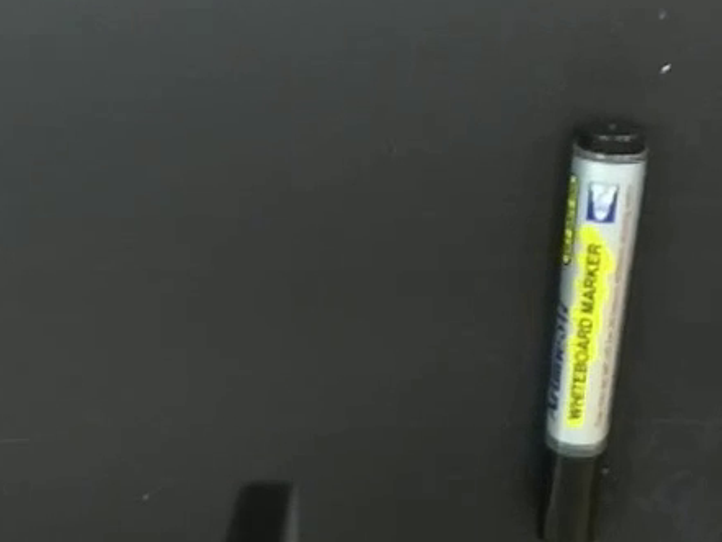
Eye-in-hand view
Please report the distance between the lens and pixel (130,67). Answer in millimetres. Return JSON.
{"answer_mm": 317}
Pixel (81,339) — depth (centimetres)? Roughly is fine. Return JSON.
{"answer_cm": 35}
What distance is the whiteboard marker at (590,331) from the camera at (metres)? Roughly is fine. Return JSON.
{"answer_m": 0.32}
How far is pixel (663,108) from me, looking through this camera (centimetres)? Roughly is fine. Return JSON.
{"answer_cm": 31}
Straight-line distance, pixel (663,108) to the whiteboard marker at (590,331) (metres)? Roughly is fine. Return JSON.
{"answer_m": 0.06}
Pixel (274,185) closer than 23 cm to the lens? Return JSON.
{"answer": false}
